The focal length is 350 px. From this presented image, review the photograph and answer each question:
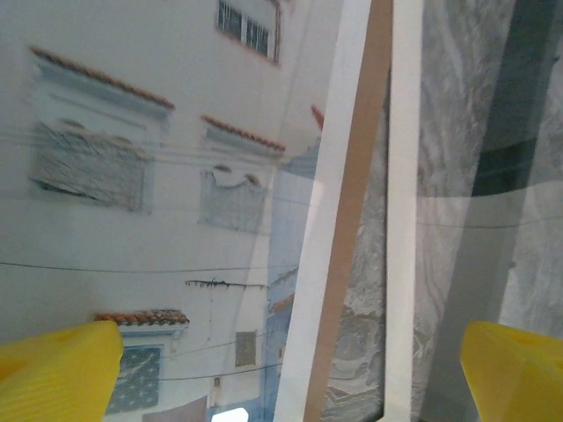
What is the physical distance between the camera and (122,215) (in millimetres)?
102

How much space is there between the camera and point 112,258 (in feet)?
0.333

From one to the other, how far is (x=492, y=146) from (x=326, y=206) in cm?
15.1

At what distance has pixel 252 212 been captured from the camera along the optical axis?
0.129 metres

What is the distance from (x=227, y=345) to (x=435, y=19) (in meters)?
0.197

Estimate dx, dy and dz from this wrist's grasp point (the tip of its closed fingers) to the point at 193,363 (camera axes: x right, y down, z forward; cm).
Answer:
(-3.4, 1.8, 2.7)

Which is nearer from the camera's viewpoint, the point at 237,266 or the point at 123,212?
the point at 123,212

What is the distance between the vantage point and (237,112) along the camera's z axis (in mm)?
121

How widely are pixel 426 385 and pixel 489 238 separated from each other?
11.3 centimetres

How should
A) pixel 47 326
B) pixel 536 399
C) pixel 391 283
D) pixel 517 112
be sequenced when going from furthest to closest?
pixel 517 112, pixel 391 283, pixel 47 326, pixel 536 399

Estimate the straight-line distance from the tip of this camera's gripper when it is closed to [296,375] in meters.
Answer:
0.067

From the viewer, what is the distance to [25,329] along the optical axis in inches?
3.56

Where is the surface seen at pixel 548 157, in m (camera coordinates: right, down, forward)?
(0.235, -0.048, 0.306)

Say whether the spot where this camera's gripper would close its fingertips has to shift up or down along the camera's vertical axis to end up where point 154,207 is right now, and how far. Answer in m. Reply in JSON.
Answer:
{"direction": "up", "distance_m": 0.036}

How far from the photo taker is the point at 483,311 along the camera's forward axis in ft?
0.838

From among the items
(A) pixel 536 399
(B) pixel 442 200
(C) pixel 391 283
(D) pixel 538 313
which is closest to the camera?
(A) pixel 536 399

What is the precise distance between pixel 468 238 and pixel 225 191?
0.184 m

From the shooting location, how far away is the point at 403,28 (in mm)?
170

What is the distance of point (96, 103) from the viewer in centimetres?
9.5

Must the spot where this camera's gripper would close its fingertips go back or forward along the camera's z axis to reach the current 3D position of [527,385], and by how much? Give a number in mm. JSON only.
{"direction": "back", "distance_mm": 24}

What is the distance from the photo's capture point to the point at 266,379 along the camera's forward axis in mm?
140

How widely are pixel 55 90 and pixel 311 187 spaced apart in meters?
0.093

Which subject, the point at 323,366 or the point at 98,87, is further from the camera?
the point at 323,366

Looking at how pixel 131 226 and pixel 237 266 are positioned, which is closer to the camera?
pixel 131 226

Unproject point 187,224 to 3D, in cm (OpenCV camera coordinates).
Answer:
(-3.2, 0.4, 11.4)

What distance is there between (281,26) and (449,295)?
0.191 m

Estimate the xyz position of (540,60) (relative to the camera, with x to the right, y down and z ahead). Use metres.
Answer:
(0.172, -0.102, 0.230)
